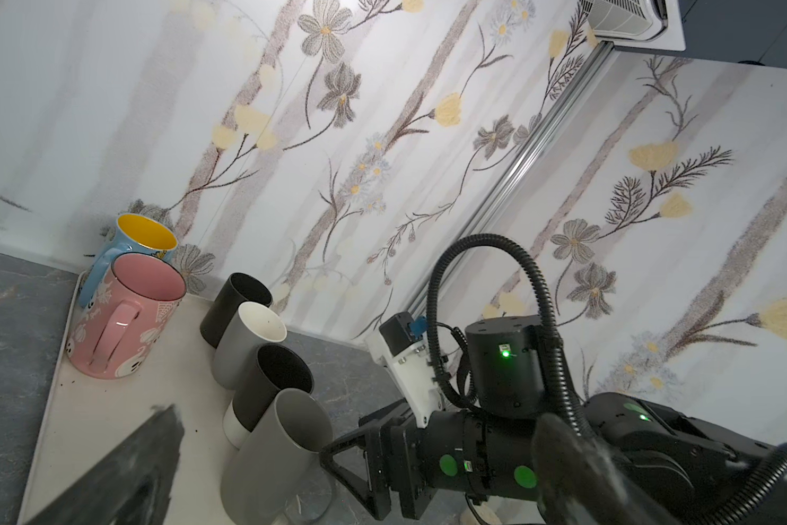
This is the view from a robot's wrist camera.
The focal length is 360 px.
> Tell me whether the beige tray seen at (93, 413) sits left of the fingers. Yes or no?
Yes
> how far is the pink mug seen at (101, 356) away from the gripper tips
42.0 centimetres
> Please say whether the handle seen at (125, 312) lies to the right of the robot's hand. Yes or no?
No
